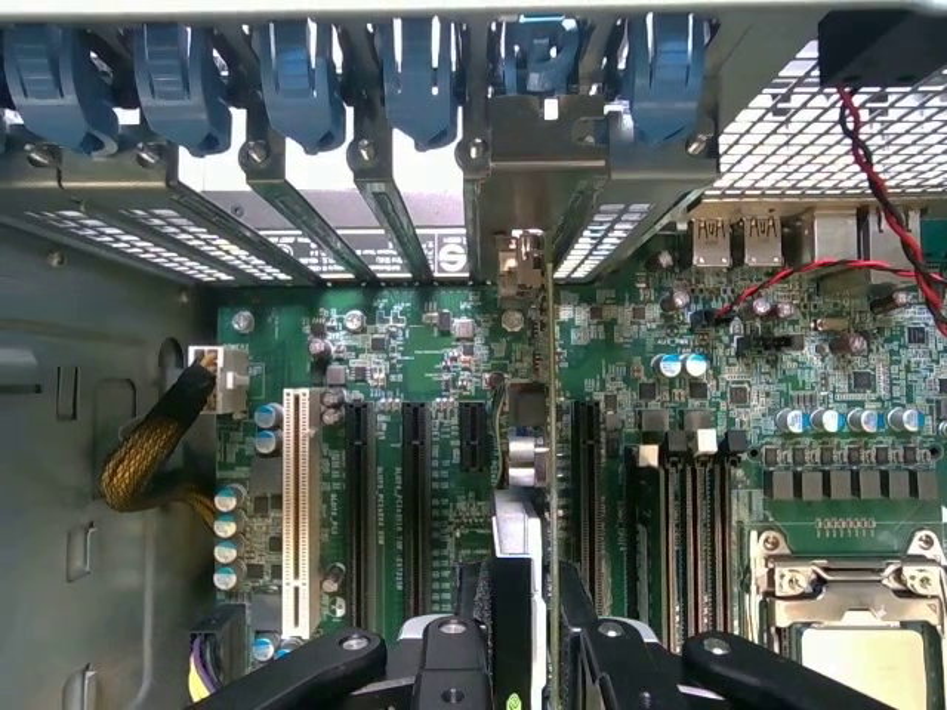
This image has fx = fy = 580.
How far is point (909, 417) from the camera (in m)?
0.207
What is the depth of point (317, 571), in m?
0.207
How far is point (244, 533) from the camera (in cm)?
21.2
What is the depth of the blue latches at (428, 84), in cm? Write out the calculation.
Actual size ≈ 1.2 cm
Edge pixels: (384, 86), (455, 83)
Size in the image = √((455 − 384)² + (86 − 83)²) = 71 px
Depth = focal length × actual size ÷ size in the image = 580 × 1.2 ÷ 71 = 9.8 cm
